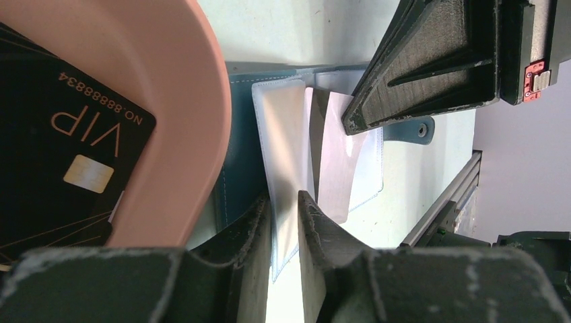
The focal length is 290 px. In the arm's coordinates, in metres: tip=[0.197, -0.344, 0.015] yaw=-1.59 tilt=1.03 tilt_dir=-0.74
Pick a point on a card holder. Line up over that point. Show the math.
Card holder: pixel (239, 148)
Where the gripper would land: (283, 196)
Offset right in the picture ≈ -0.019 m
Offset up in the picture ≈ 0.026 m
Picture right, in the arm's axes = (cos(yaw), sin(yaw)) = (cos(-1.59), sin(-1.59)) = (-0.019, -1.000)
Picture up, in the arm's axes = (-sin(yaw), cos(yaw)) = (1.000, -0.019)
Move = offset right * picture right + offset up * picture up = -0.019 * (-0.019, -1.000) + 0.026 * (1.000, -0.019) = (0.026, 0.019) m
New position = tip + move = (0.197, -0.344) + (0.026, 0.019) = (0.223, -0.325) m
Length of the move = sqrt(0.026^2 + 0.019^2) = 0.032 m
Already lined up (within 0.02 m)? 0.032 >= 0.02, so no
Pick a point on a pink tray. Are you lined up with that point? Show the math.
Pink tray: pixel (182, 121)
Where the gripper would land: (283, 196)
Offset right in the picture ≈ -0.058 m
Offset up in the picture ≈ 0.041 m
Picture right, in the arm's axes = (cos(yaw), sin(yaw)) = (cos(-1.59), sin(-1.59)) = (-0.019, -1.000)
Picture up, in the arm's axes = (-sin(yaw), cos(yaw)) = (1.000, -0.019)
Move = offset right * picture right + offset up * picture up = -0.058 * (-0.019, -1.000) + 0.041 * (1.000, -0.019) = (0.042, 0.057) m
New position = tip + move = (0.197, -0.344) + (0.042, 0.057) = (0.239, -0.287) m
Length of the move = sqrt(0.042^2 + 0.057^2) = 0.071 m
Lined up (within 0.02 m)? 0.071 >= 0.02, so no
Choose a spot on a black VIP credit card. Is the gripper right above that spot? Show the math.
Black VIP credit card: pixel (60, 155)
Where the gripper would land: (283, 196)
Offset right in the picture ≈ -0.089 m
Offset up in the picture ≈ 0.032 m
Picture right, in the arm's axes = (cos(yaw), sin(yaw)) = (cos(-1.59), sin(-1.59)) = (-0.019, -1.000)
Picture up, in the arm's axes = (-sin(yaw), cos(yaw)) = (1.000, -0.019)
Move = offset right * picture right + offset up * picture up = -0.089 * (-0.019, -1.000) + 0.032 * (1.000, -0.019) = (0.034, 0.088) m
New position = tip + move = (0.197, -0.344) + (0.034, 0.088) = (0.231, -0.256) m
Length of the move = sqrt(0.034^2 + 0.088^2) = 0.094 m
Lined up (within 0.02 m)? 0.094 >= 0.02, so no
